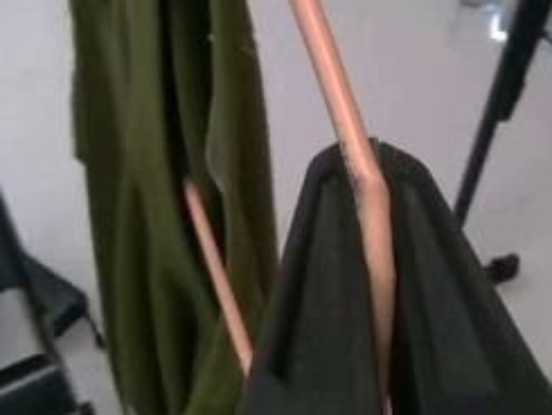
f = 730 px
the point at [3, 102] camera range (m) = 1.565
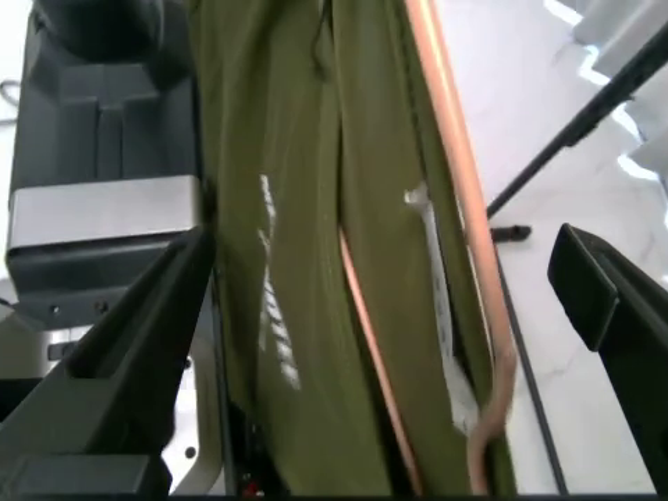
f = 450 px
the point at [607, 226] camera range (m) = 1.327
